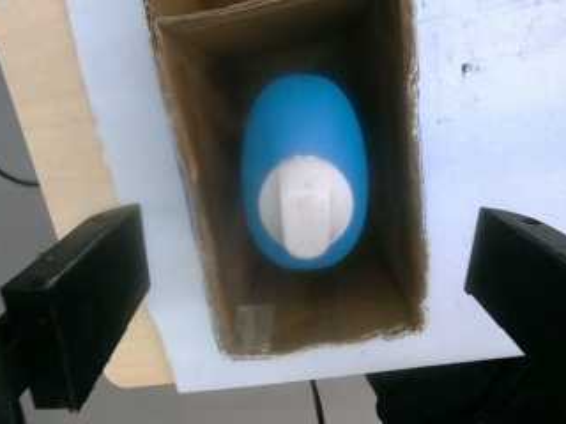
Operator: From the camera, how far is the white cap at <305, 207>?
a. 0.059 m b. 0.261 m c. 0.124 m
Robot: c.
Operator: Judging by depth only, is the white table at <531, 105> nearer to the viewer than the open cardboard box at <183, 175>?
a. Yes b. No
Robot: b.
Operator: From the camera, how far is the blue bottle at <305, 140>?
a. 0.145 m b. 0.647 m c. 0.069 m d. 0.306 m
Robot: a.
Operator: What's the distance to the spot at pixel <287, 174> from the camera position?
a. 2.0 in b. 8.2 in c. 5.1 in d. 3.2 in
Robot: c.
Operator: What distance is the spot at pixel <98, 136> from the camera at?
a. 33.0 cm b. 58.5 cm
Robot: a.
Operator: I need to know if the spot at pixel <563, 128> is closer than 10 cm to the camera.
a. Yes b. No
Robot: b.
